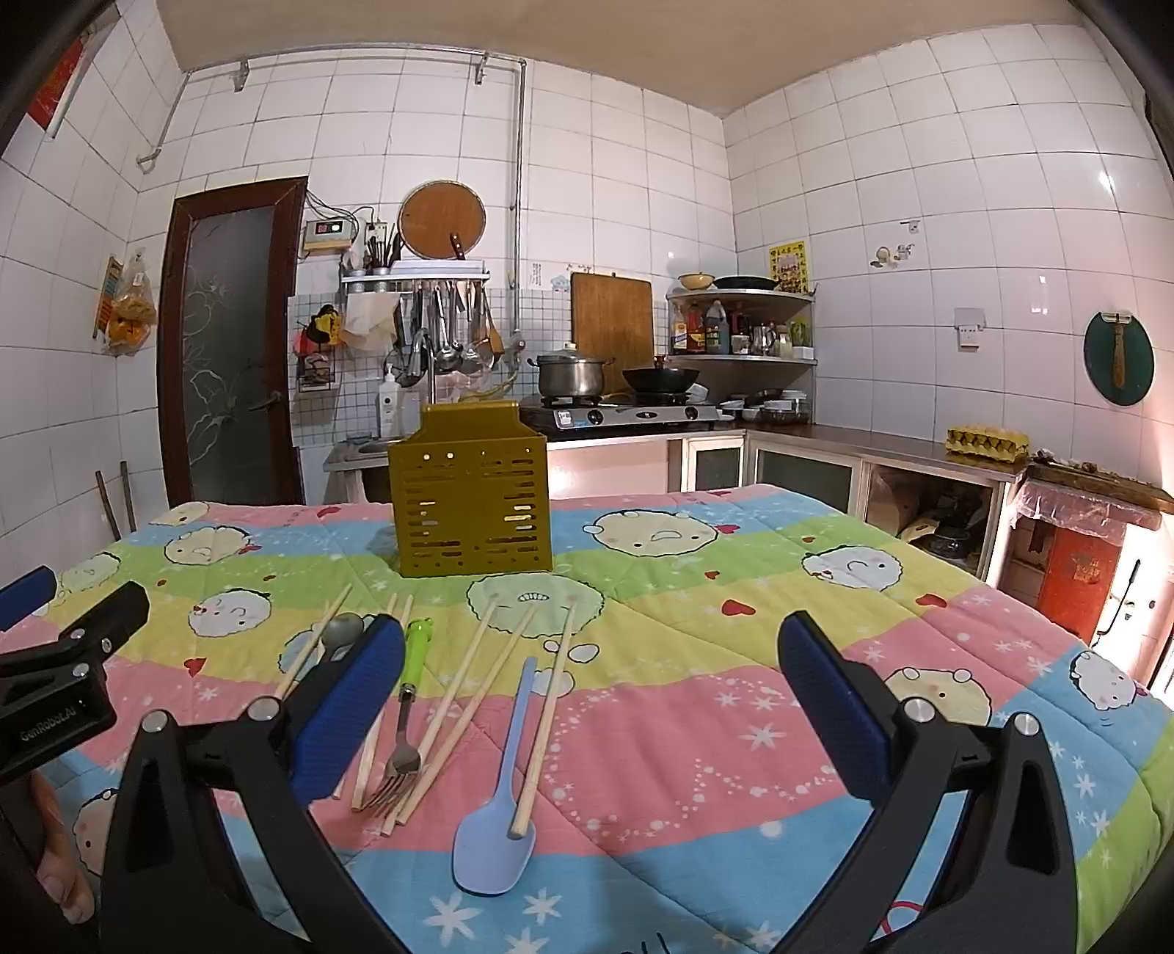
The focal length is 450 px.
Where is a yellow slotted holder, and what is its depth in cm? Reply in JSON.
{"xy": [470, 501], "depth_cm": 41.4}
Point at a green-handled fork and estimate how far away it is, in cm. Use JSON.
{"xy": [401, 766], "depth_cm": 17.9}
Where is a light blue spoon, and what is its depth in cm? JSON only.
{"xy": [491, 859], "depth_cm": 13.2}
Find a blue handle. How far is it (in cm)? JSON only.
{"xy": [503, 789], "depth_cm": 17.2}
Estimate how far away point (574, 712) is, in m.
0.230
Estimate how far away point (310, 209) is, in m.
1.317
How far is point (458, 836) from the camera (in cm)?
14.2
